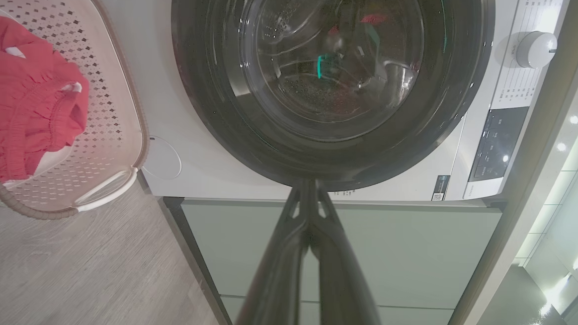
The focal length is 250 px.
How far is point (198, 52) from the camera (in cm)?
39.7
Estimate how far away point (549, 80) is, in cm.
43.1
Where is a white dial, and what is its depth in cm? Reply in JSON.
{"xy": [535, 49], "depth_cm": 37.6}
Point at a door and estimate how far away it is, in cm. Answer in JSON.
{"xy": [445, 109], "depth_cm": 40.8}
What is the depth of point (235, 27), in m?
0.400
